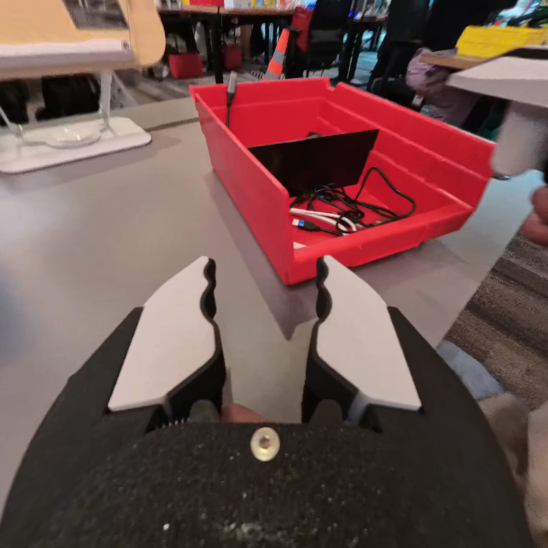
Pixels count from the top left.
By my estimate, the point at column 372, row 416 is 6.0 cm from the camera.
The camera depth at the point at column 328, row 140 is 28.9 cm.
Looking through the camera, the point at column 133, row 275 is about 23.0 cm away.
Comparing the point at column 204, row 47 and the point at column 0, row 130, the more distant object is the point at column 204, row 47.
Along the camera's viewing axis, the point at column 437, row 262 is 26.3 cm out.
